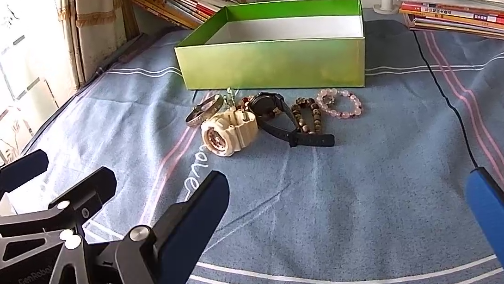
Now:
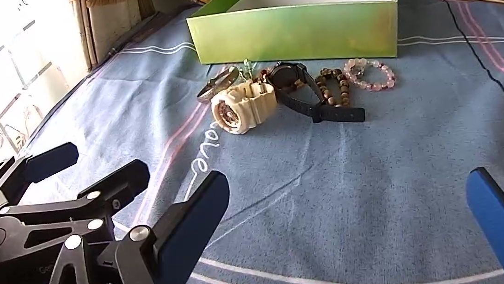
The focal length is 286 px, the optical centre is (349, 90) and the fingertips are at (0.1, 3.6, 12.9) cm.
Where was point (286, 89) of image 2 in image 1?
[265, 117]
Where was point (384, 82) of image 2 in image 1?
[352, 110]
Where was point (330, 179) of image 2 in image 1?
[305, 196]
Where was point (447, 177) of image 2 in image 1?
[404, 194]
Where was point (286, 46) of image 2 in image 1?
[264, 76]
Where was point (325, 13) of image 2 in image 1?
[299, 47]
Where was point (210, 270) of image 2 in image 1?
[206, 272]
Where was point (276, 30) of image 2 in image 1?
[255, 61]
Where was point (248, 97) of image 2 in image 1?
[234, 125]
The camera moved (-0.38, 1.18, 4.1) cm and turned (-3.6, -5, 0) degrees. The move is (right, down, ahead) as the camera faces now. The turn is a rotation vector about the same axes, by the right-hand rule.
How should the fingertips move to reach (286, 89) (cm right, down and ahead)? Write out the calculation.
In image 1: (265, 117)
Lens distortion: small
Without the rotation = (265, 117) rotated by (3.6, 5, 0) degrees = (292, 99)
Parallax in y = 99 - 89 = 10 px
Pixels from centre = 99 - 90 = 9 px
Depth = (focal length * move down - pixels from centre * move ahead) / parallax = (286 * 1.18 - 9 * 4.1) / 10 = (337.48 - 36.9) / 10 = 300.58 / 10 = 30.1 cm
Right of the camera = (x - centre x) * depth / focal length = (286 - 349) * 30.1 / 286 = -6.6 cm
Down from the camera = (y - centre y) * depth / focal length = (89 - 90) * 30.1 / 286 = -0.1 cm
From the fingertips = (right, down, depth) - fingertips = (-6.6, -0.1, 30.1) - (0.1, 3.6, 12.9) = (-6.7, -3.7, 17.2) cm
Between the fingers? no
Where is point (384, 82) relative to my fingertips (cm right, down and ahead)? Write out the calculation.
In image 1: (352, 110)
Lens distortion: too large to triangulate
Estimated depth ≈ 30.5 cm
Right of the camera = (x - centre x) * depth / focal length = (384 - 349) * 30.5 / 286 = 3.7 cm
Down from the camera = (y - centre y) * depth / focal length = (82 - 90) * 30.5 / 286 = -0.9 cm
From the fingertips = (right, down, depth) - fingertips = (3.7, -0.9, 30.5) - (0.1, 3.6, 12.9) = (3.6, -4.5, 17.6) cm
Between the fingers? no
